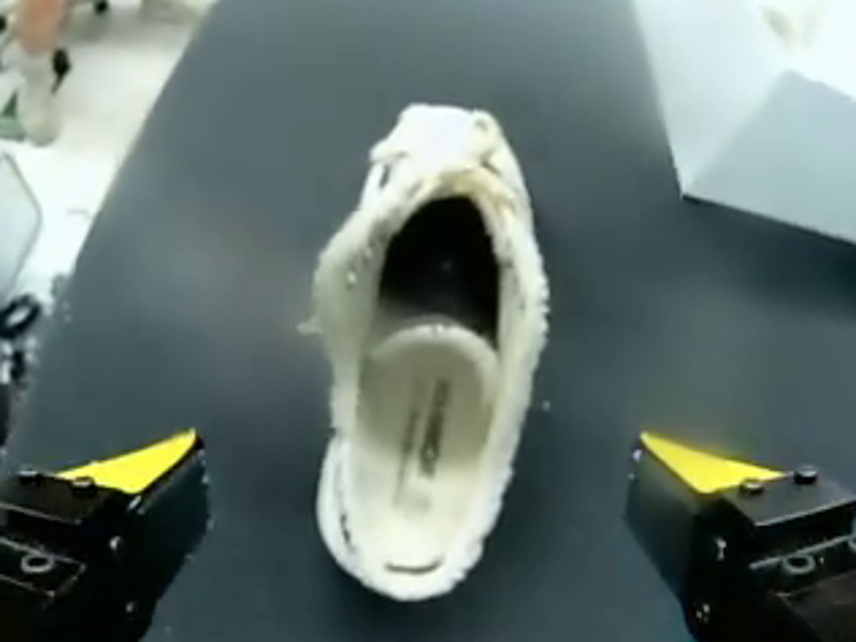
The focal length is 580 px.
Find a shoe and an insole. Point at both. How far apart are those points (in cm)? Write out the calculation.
Shoe: pixel (432, 293), depth ≈ 25.2 cm
Insole: pixel (418, 437), depth ≈ 25.7 cm
Gap in the image plane ≈ 6.8 cm
Depth gap = 25.7 - 25.2 = 0.5 cm
Straight-line distance = √(gap in the image plane² + depth gap²) = √(6.8² + 0.5²) = 6.8 cm
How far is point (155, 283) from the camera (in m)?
0.296
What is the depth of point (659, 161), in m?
0.419
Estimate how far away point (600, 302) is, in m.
0.342
